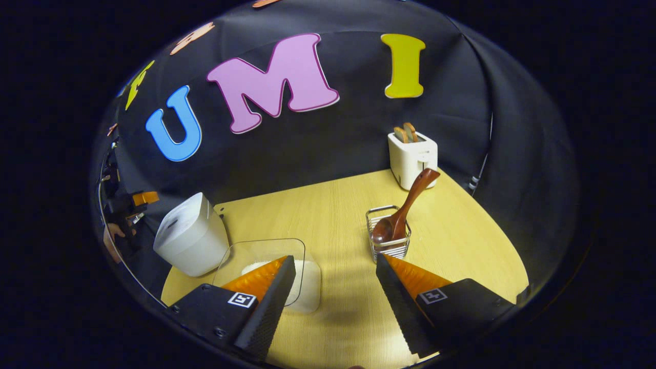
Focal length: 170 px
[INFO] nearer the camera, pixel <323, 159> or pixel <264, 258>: pixel <264, 258>
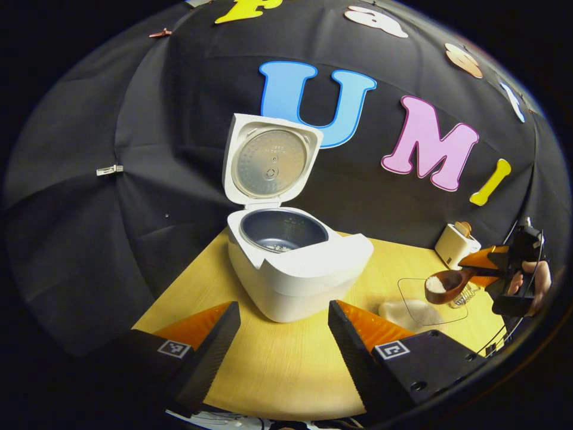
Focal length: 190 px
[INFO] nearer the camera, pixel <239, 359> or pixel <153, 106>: pixel <239, 359>
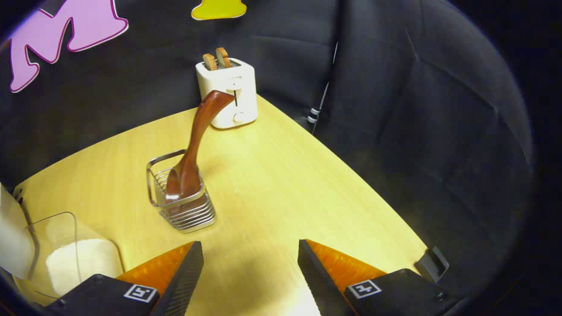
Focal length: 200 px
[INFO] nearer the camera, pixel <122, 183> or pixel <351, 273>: pixel <351, 273>
